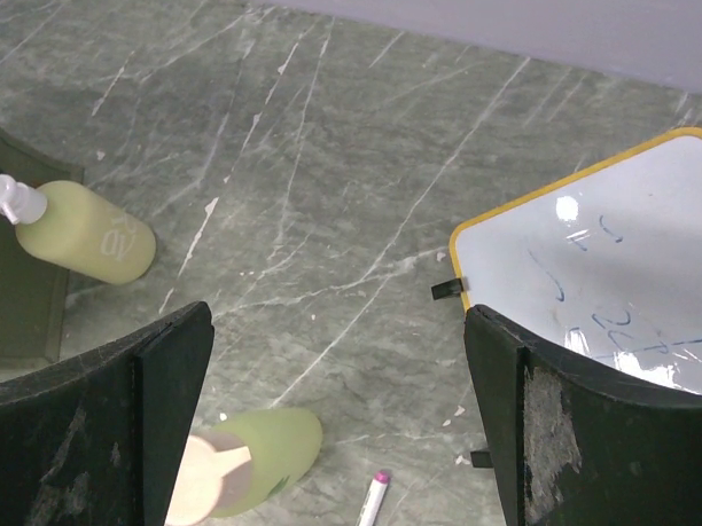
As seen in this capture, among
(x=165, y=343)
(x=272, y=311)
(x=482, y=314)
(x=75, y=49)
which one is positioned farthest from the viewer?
(x=75, y=49)

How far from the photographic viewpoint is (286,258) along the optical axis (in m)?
0.479

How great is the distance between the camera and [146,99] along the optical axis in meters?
0.576

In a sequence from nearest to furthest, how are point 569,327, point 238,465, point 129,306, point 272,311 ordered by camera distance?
point 238,465 → point 569,327 → point 272,311 → point 129,306

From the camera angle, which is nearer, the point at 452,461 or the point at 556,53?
the point at 452,461

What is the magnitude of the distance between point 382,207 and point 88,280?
1.131 ft

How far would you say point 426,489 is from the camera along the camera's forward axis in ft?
1.295

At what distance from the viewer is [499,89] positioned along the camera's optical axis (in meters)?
0.490

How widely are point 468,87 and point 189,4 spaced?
403 millimetres

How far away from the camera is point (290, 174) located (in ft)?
1.663

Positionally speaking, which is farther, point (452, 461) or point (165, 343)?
point (452, 461)

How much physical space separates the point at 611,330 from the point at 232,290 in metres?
0.353

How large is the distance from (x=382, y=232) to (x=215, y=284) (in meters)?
0.188

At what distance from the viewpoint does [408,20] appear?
52.3 cm

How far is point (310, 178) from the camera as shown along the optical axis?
501 mm

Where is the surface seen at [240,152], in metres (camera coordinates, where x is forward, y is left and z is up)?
(0.527, 0.130, 0.129)

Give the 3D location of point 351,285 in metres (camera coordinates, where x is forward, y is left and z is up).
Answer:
(0.458, -0.001, -0.023)

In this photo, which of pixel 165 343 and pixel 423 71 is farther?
pixel 423 71

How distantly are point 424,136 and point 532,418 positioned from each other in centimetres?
43.1

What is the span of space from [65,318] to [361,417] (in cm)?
35.2

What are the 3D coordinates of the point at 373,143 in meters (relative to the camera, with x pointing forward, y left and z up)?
(0.499, -0.025, 0.132)

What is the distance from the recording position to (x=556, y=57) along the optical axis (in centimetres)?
48.5

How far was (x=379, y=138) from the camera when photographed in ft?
1.640
